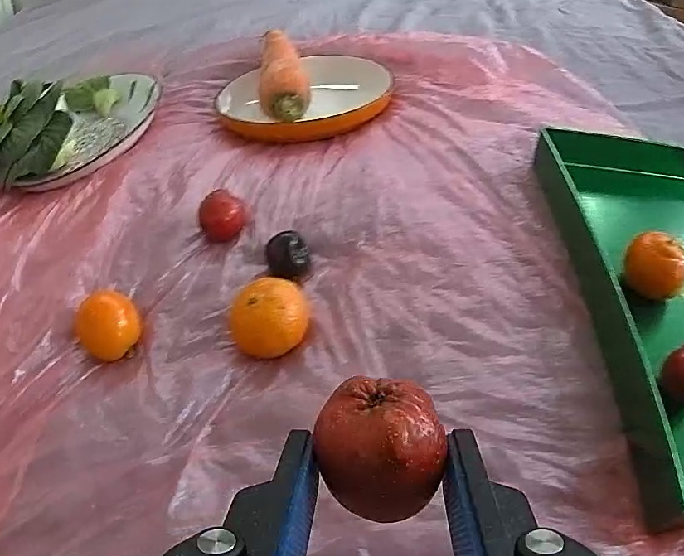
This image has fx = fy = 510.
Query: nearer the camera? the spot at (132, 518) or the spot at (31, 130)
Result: It looks like the spot at (132, 518) is nearer.
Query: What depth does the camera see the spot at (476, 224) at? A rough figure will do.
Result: 33 centimeters from the camera.
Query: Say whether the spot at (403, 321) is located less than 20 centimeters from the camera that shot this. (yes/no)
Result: no
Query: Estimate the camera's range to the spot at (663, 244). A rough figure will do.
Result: That's 26 centimeters.
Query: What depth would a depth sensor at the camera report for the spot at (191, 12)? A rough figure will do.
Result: The spot at (191, 12) sits about 72 centimeters away.
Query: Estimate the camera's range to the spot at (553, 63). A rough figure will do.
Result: I'd estimate 48 centimeters.
